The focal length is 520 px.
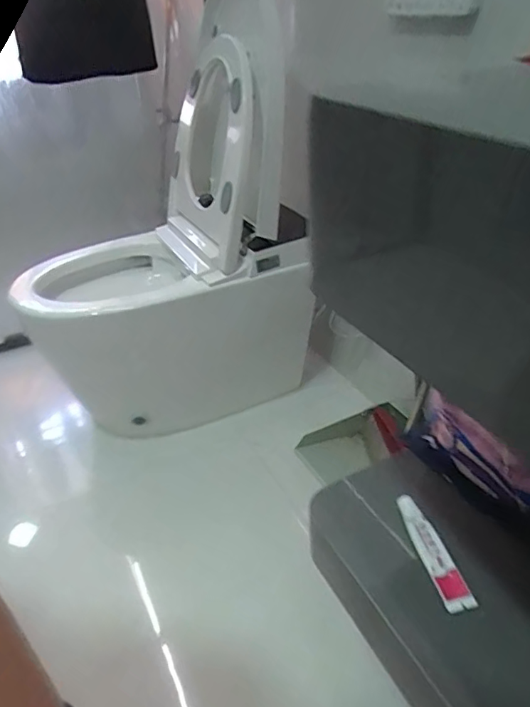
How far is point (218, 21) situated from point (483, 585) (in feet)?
3.603

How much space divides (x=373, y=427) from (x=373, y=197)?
0.928 meters

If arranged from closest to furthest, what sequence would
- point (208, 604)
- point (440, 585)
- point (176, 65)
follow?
1. point (440, 585)
2. point (208, 604)
3. point (176, 65)

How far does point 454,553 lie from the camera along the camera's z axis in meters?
0.530

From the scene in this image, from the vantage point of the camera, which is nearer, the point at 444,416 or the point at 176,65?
the point at 444,416

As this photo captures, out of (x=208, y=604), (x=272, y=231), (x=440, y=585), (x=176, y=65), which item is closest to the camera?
(x=440, y=585)

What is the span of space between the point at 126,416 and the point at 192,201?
0.533m

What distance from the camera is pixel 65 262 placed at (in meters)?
1.279

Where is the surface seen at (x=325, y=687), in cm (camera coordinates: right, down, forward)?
(11.4, 63.1, 99.7)

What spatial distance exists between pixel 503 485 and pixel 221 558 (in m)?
0.829

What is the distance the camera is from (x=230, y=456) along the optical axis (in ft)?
4.012

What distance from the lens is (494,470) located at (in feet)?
1.778

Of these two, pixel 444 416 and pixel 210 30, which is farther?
pixel 210 30

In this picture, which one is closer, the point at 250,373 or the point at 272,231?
the point at 272,231

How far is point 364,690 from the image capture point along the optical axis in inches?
36.72

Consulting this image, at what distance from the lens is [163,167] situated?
6.240 ft

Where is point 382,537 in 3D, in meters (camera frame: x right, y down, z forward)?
(0.124, 0.195, 0.553)

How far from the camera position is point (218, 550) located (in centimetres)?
122.6

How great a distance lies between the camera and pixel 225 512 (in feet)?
4.004

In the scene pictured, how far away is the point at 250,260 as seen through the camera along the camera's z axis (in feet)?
3.560

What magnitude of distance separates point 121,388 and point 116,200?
110.5 cm

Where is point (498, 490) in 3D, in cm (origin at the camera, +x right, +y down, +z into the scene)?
(25.0, 14.6, 55.7)

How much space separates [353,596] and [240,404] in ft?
2.561
